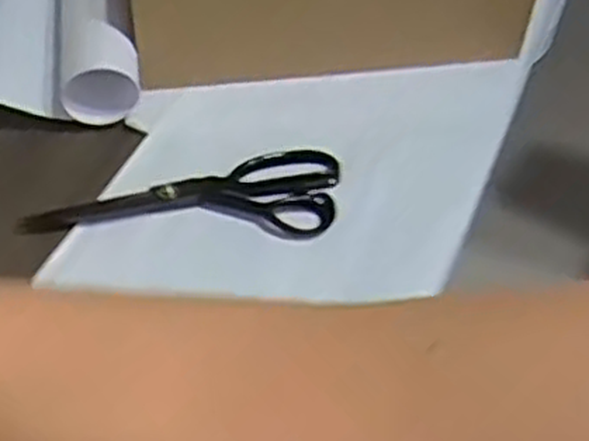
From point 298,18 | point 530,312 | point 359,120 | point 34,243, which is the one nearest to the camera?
point 530,312

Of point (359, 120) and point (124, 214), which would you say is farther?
point (359, 120)

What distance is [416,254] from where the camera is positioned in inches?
29.18

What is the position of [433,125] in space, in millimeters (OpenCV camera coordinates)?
(109, -76, 706)

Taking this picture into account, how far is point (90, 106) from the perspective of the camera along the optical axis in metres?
0.708

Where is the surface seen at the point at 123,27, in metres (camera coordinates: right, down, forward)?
(-0.144, -0.163, 0.713)

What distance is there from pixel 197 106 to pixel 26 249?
0.208m

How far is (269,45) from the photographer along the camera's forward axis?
1031mm

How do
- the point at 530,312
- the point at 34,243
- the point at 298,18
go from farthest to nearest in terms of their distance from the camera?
the point at 298,18 > the point at 34,243 > the point at 530,312

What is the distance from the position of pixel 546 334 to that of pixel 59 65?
1.914 feet

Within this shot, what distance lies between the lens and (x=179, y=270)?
671 mm

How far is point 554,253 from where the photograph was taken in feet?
4.951

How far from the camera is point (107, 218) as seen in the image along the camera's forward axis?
0.655 metres

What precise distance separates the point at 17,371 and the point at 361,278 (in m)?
0.513

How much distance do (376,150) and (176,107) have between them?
181 mm

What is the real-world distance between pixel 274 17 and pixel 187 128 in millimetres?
272

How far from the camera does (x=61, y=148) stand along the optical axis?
703mm

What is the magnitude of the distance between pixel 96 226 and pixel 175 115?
0.159 metres

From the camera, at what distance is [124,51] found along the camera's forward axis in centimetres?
71.1

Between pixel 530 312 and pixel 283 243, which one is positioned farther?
pixel 283 243

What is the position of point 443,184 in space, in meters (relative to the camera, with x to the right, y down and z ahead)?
(0.119, -0.029, 0.722)

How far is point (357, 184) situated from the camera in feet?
2.452

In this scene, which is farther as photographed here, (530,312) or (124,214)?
(124,214)
